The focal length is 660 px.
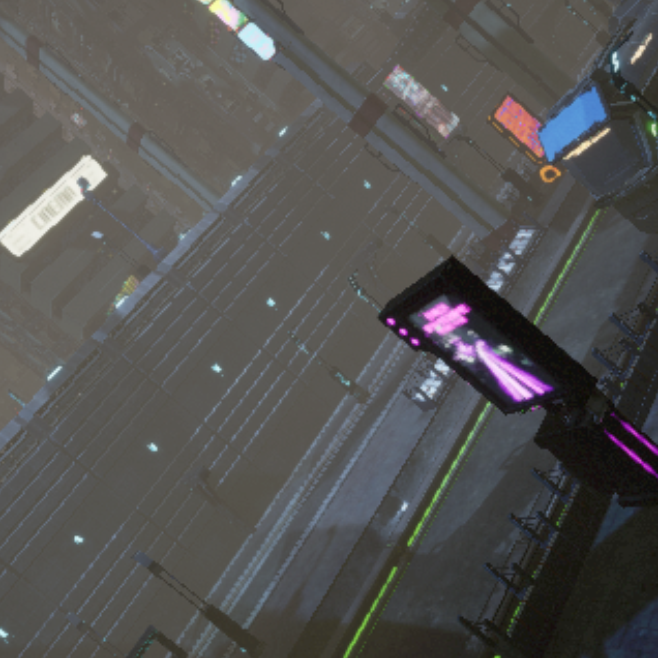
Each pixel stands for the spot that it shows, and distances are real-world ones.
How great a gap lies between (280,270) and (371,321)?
6915 mm

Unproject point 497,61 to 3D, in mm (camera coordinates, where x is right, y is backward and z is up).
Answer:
(9407, -39843, 15296)

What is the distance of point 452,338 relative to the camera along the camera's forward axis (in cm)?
1291

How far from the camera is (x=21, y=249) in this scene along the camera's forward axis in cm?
4721

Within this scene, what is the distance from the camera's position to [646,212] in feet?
73.2

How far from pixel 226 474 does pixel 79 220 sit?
26524mm

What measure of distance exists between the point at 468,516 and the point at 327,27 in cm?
5506

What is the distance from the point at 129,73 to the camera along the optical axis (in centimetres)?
6022

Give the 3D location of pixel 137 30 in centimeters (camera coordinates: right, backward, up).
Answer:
(-1689, -5707, 2604)

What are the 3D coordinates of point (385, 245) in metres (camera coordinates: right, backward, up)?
(3.66, -46.35, 5.69)

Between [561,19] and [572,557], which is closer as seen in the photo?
[572,557]

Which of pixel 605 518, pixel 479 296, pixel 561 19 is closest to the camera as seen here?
pixel 479 296

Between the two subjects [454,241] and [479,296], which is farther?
[454,241]

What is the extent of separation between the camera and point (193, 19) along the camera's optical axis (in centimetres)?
5979

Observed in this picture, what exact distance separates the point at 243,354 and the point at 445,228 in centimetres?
1861

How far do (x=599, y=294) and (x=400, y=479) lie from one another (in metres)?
9.63

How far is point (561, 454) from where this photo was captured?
13442mm

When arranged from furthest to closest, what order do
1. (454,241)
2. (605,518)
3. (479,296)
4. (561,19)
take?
1. (561,19)
2. (454,241)
3. (605,518)
4. (479,296)

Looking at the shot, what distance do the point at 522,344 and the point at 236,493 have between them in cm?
2800

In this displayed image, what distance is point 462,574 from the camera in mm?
18695

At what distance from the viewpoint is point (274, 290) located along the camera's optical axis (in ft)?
138

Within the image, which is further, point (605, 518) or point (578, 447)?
point (605, 518)

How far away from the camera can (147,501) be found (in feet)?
113
